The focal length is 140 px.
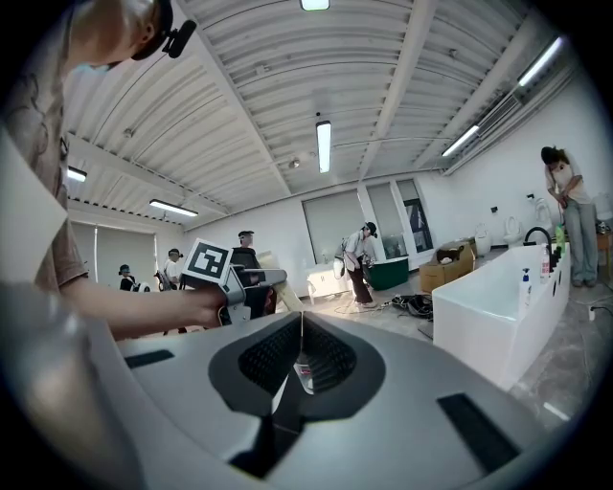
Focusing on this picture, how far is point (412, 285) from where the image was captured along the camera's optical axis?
246.2cm

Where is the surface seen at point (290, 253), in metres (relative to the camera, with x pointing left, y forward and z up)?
(0.409, 3.644, -0.267)

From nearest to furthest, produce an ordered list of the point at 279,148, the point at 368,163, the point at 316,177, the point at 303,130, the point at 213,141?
the point at 213,141, the point at 303,130, the point at 279,148, the point at 368,163, the point at 316,177

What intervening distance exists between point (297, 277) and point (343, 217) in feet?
6.34

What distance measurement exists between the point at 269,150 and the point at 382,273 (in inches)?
123.26

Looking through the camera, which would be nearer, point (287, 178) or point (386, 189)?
point (287, 178)

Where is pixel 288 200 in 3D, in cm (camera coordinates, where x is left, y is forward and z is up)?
(48.6, 380.2, 114.1)

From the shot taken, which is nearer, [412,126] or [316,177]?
[412,126]

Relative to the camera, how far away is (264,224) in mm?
3782

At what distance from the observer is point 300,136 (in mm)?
2000

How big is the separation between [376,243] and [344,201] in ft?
4.57

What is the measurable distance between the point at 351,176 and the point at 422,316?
3434 millimetres

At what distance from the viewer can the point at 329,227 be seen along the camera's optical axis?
3693 millimetres

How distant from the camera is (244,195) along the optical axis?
342.8 centimetres

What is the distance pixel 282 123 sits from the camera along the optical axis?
1684 mm

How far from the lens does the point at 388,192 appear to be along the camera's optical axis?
365.2 cm

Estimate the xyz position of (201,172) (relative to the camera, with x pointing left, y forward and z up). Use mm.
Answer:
(1910, 2140, 1273)

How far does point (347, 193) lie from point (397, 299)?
285.9 cm

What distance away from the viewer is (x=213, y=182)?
252.2 cm

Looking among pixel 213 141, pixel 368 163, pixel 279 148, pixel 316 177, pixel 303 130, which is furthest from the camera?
pixel 316 177

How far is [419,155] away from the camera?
2865mm

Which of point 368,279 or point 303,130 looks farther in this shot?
point 368,279

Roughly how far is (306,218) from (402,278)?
273.7 centimetres
